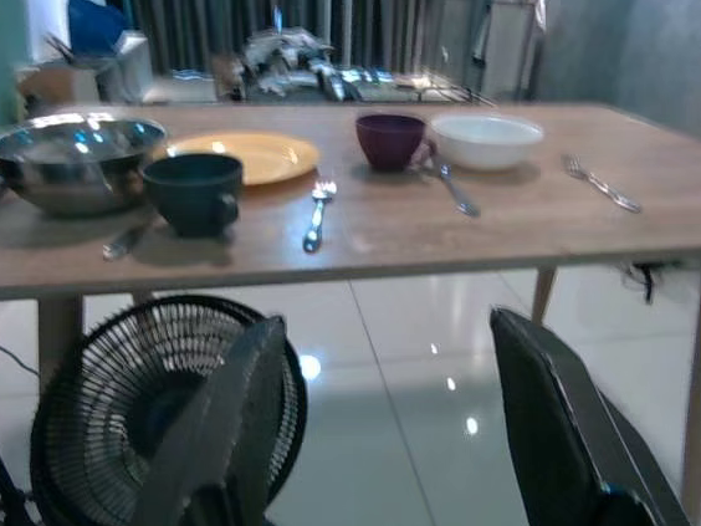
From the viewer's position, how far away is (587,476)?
68mm

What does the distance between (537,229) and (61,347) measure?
1.685 ft

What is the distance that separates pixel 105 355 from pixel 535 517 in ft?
1.863

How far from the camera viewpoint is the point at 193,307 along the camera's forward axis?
1.951 feet

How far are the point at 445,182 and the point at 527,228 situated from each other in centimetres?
14.5

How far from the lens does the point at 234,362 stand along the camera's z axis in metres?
0.088

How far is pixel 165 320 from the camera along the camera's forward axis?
582mm

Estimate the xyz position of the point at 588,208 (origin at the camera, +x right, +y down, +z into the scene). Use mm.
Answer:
(263, -61, 562)

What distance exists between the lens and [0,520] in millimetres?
900

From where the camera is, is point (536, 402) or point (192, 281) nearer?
point (536, 402)

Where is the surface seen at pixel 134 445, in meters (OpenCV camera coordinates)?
(-0.247, 0.209, 0.577)

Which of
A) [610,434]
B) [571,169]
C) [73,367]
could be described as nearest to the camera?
[610,434]

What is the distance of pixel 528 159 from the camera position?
2.362 ft

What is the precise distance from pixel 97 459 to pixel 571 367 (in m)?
0.609

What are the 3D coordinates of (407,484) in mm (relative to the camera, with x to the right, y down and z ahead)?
(115, 450, 1034)

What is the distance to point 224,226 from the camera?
1.553ft

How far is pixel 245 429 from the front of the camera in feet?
0.245

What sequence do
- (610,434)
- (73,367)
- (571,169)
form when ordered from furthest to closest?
(571,169)
(73,367)
(610,434)

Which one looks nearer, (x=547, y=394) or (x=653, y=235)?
(x=547, y=394)

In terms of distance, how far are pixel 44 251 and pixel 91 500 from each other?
11.49 inches

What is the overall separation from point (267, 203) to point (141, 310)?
19.0cm

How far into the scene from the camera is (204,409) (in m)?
0.074
